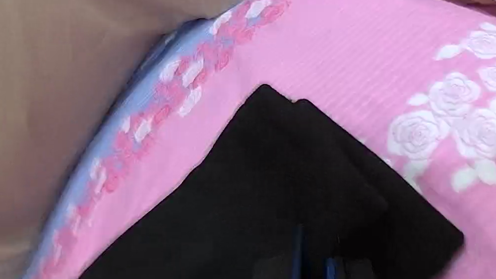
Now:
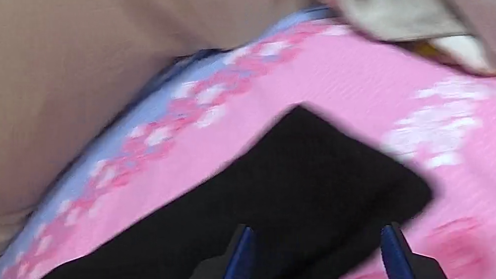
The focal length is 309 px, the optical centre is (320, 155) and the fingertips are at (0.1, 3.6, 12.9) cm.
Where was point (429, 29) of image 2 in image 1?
out of view
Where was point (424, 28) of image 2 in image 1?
out of view
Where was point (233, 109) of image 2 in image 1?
[214, 89]
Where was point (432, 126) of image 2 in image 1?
[462, 109]
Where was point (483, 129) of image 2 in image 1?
out of view
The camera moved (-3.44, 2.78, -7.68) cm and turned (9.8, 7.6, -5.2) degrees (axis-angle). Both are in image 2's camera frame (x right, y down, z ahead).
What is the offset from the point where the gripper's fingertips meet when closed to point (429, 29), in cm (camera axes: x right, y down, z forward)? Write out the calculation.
In image 1: out of view, so can't triangulate
Depth ~ 29.9 cm
Right of the camera ~ 11.8 cm
Down from the camera ~ -13.7 cm
Offset = (right, down, depth) - fingertips = (11.8, -13.7, 29.9) - (0.1, 3.6, 12.9) = (11.7, -17.3, 17.0) cm
Between the fingers? no
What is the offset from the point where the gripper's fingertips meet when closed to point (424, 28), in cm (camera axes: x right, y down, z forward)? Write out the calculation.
In image 1: out of view, so can't triangulate
Depth ~ 30.1 cm
Right of the camera ~ 11.3 cm
Down from the camera ~ -13.8 cm
Offset = (right, down, depth) - fingertips = (11.3, -13.8, 30.1) - (0.1, 3.6, 12.9) = (11.2, -17.4, 17.2) cm
Between the fingers? no
